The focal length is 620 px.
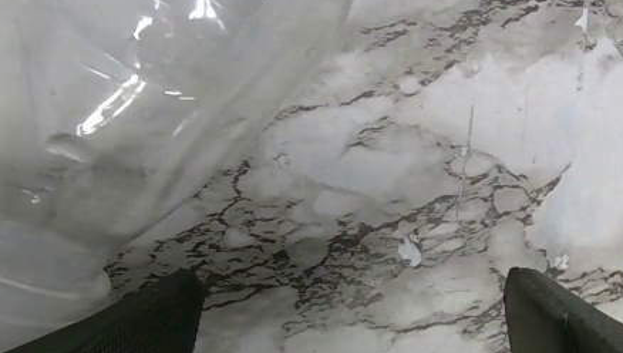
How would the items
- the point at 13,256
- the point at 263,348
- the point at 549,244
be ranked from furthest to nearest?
the point at 549,244
the point at 263,348
the point at 13,256

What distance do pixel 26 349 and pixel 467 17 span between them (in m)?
0.131

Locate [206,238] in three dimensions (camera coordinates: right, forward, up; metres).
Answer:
(-0.025, 0.157, -0.016)

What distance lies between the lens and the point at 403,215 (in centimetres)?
17.1

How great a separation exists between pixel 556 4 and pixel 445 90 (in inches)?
1.71

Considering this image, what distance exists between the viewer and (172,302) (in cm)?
13.0

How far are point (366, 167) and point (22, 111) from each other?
81 millimetres

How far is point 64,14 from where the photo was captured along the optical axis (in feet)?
0.439

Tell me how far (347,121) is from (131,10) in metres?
0.058

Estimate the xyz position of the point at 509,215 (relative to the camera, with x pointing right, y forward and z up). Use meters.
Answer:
(0.061, 0.182, -0.012)

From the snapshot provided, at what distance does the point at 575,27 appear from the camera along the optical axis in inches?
6.98

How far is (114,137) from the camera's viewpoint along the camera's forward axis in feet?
0.454

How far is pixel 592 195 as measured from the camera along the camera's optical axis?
0.624 feet

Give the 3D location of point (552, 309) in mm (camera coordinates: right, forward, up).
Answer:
(45, 110, -25)

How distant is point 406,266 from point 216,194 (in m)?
0.058

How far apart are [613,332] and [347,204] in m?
0.083

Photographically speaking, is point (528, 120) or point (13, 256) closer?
point (13, 256)

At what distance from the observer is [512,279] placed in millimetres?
141

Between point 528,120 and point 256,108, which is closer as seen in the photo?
point 256,108

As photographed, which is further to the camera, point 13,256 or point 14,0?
point 14,0

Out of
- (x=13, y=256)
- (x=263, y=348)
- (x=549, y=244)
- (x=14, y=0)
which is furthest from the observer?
(x=549, y=244)

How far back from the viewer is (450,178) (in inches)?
6.85

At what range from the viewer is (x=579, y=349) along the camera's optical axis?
9.5 centimetres
